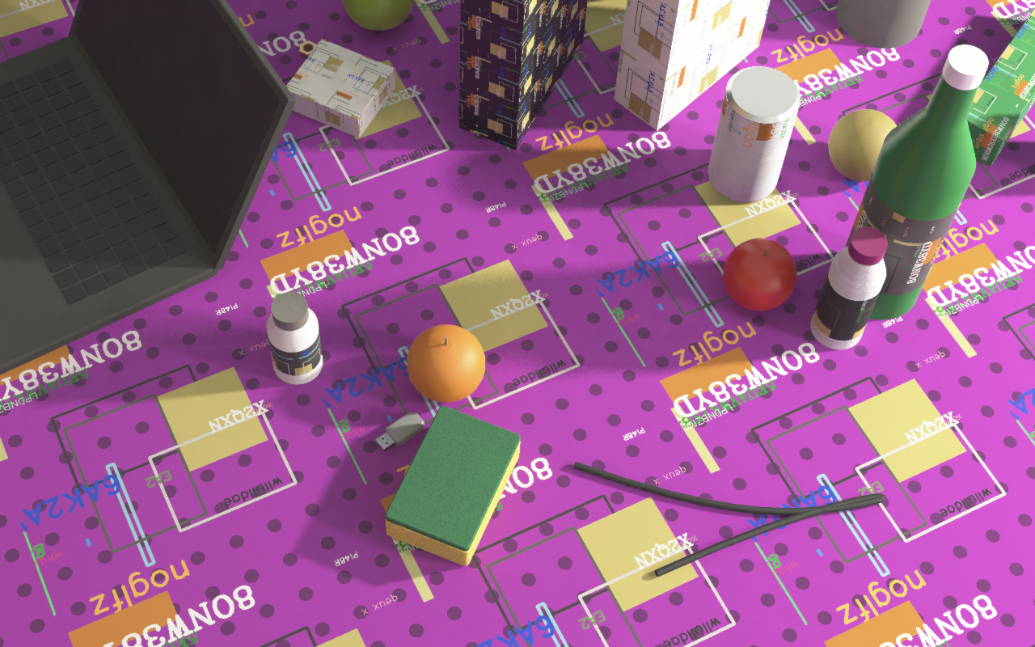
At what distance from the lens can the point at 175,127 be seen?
4.672 feet

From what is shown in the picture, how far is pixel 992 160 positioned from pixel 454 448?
0.605 meters

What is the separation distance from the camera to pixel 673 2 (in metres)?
1.385

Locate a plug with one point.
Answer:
(400, 431)

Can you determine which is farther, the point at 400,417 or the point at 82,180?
the point at 82,180

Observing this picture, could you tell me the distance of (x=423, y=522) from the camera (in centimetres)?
125.8

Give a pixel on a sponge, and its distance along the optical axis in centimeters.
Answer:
(453,485), 127.6 centimeters

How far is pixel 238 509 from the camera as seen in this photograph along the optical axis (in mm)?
1296

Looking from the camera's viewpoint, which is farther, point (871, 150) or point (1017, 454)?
point (871, 150)

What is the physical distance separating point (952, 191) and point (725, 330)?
243 mm

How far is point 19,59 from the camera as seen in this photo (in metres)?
1.530

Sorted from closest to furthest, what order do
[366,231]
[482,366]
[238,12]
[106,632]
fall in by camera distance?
[106,632] < [482,366] < [366,231] < [238,12]

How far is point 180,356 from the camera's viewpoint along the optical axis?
1.372 metres

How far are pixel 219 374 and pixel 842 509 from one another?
53.8 cm

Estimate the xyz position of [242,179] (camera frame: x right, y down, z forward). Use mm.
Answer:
(-235, -122, 1354)

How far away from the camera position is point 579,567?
1280mm

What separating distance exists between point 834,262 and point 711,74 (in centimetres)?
29.2

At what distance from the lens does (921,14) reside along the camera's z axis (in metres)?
1.571

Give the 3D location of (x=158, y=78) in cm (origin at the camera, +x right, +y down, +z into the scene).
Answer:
(-32.5, -22.2, 143.4)
